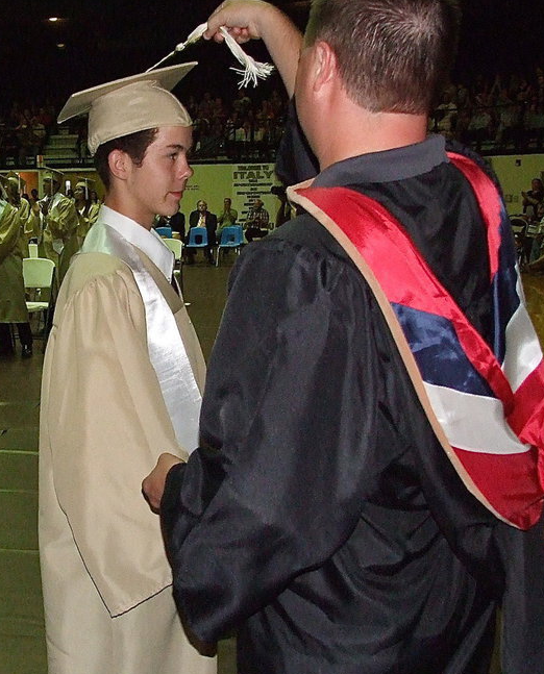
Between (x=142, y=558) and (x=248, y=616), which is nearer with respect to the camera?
(x=248, y=616)

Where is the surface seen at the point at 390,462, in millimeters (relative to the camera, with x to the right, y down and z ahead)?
(138, 146, 1030)

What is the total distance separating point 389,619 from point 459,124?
18.3m

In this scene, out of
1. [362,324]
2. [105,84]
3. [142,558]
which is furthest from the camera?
[105,84]

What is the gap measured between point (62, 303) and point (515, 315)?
943 millimetres

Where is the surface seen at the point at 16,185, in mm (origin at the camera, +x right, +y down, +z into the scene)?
(-2815, -1662, 9798)

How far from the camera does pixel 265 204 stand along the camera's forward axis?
20584mm

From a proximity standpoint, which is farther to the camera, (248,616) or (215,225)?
(215,225)

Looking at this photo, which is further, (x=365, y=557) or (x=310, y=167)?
(x=310, y=167)

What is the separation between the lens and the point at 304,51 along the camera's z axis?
3.53 feet

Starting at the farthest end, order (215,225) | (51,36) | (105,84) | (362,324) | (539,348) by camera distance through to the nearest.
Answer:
(51,36) → (215,225) → (105,84) → (539,348) → (362,324)

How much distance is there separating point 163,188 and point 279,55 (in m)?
0.55

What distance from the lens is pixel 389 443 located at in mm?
1025

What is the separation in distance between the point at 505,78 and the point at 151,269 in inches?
778

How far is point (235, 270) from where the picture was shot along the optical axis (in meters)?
1.04

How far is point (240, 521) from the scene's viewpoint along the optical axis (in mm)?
970

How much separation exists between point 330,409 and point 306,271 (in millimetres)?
154

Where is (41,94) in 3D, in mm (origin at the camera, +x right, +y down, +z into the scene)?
(-6350, -6676, 24544)

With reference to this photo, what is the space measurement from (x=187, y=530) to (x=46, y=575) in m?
0.88

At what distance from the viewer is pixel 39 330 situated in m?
9.88

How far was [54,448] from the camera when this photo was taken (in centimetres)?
168

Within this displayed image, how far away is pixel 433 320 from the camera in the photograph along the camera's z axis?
999 millimetres

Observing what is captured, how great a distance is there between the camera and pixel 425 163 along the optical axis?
3.59 feet
